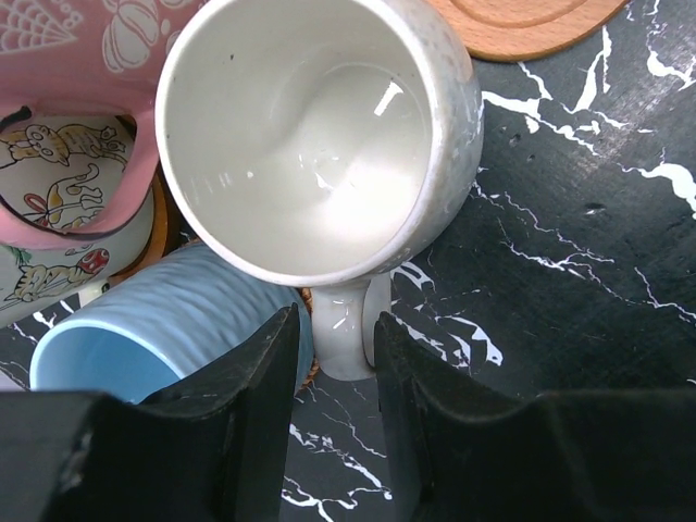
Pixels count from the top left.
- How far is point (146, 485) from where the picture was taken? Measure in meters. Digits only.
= 0.043
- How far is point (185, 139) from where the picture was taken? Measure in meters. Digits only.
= 0.117
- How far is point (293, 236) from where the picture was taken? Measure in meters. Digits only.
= 0.131
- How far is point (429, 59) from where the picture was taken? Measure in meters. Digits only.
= 0.091
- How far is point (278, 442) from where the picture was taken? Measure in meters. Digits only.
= 0.107
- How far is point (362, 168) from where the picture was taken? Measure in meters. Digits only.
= 0.144
